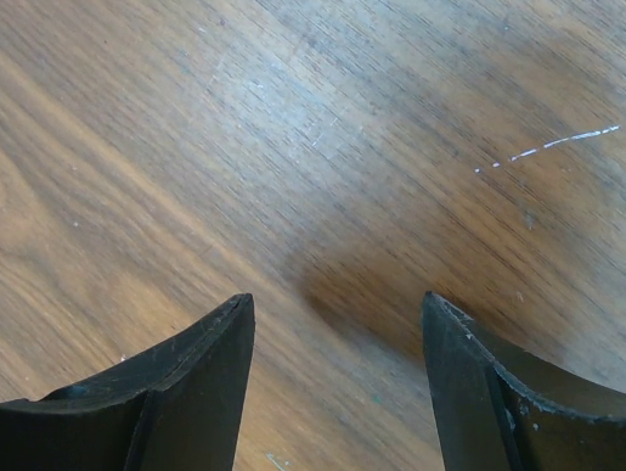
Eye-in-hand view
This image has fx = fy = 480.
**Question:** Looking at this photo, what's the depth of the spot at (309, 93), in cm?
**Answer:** approximately 15.0 cm

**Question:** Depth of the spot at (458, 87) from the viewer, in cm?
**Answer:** approximately 13.2 cm

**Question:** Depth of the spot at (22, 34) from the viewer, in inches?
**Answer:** approximately 7.5 in

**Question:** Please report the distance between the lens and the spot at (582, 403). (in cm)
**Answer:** approximately 6.2 cm

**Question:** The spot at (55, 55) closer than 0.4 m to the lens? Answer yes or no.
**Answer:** yes

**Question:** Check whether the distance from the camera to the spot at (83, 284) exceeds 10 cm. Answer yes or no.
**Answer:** yes

